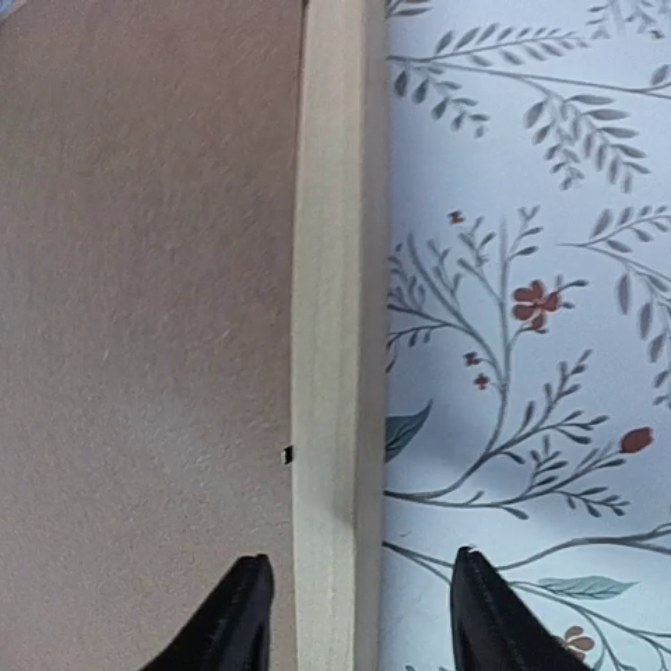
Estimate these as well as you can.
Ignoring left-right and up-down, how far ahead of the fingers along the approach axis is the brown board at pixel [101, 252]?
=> 10.1 cm
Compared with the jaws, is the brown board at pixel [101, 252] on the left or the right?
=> Left
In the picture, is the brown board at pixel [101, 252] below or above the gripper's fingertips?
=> Above
